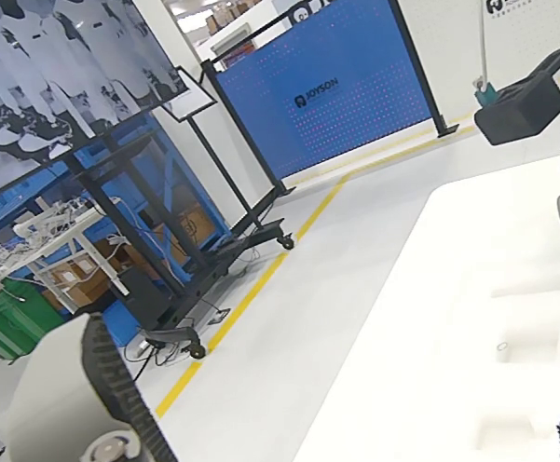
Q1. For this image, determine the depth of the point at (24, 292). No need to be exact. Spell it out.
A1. thirteen feet

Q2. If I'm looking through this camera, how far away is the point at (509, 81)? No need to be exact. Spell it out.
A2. ten feet

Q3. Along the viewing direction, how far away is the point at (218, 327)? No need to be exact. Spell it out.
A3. eight feet

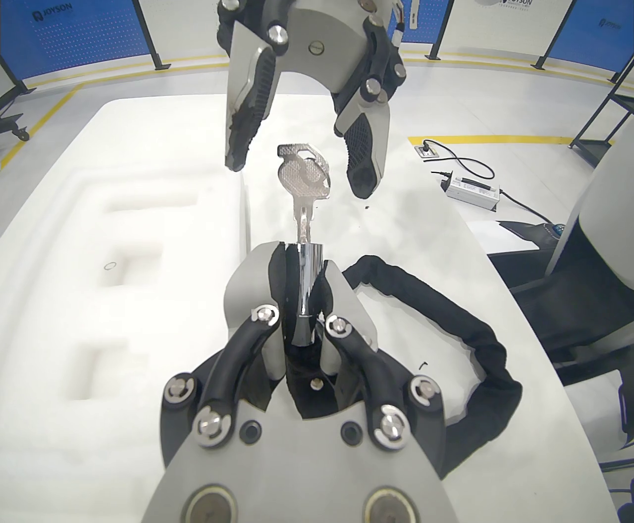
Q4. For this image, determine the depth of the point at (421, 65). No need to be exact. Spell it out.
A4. eight feet

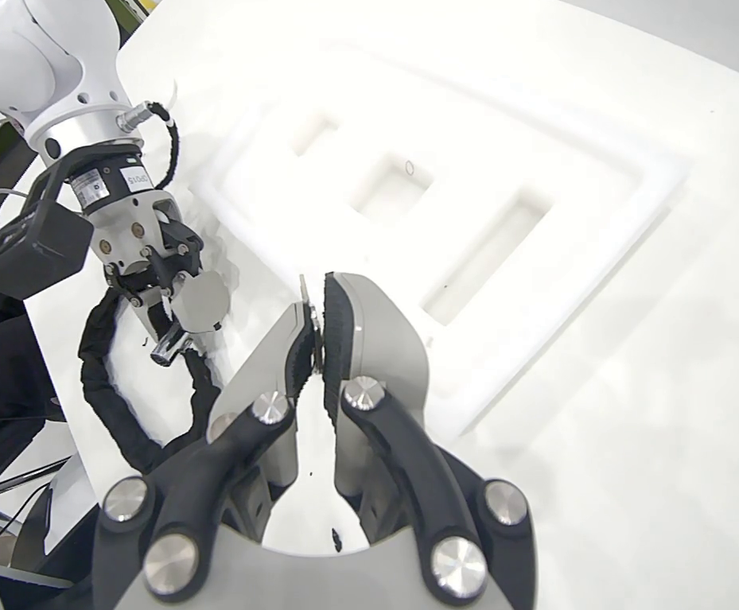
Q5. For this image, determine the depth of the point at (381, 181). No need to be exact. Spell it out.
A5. one foot

